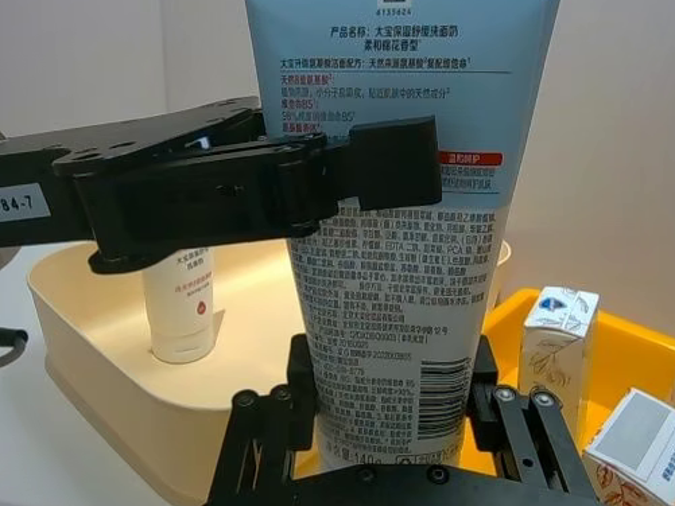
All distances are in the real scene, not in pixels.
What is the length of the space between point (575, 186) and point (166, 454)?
362mm

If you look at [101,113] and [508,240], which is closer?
[508,240]

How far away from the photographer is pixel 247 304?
0.51 m

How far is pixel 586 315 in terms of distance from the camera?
0.998 feet

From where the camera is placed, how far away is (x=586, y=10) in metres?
0.39

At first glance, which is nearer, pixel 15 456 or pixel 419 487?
pixel 419 487

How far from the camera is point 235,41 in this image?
0.67 m

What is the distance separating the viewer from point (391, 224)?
0.460ft

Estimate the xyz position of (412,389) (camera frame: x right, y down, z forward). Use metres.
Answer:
(0.021, 0.038, 0.148)

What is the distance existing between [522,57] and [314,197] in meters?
0.06

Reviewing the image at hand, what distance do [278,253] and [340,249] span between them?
1.439 ft

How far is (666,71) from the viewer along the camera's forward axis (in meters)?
0.36

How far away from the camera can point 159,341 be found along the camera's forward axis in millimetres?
412

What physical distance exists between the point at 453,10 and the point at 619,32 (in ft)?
1.10

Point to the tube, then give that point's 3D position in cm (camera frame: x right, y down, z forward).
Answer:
[390, 264], at (1.4, 0.3, 14.3)

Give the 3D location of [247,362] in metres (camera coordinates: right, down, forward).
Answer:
(-0.072, 0.088, 0.429)

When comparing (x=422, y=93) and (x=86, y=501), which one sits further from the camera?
(x=86, y=501)

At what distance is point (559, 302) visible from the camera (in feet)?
1.04
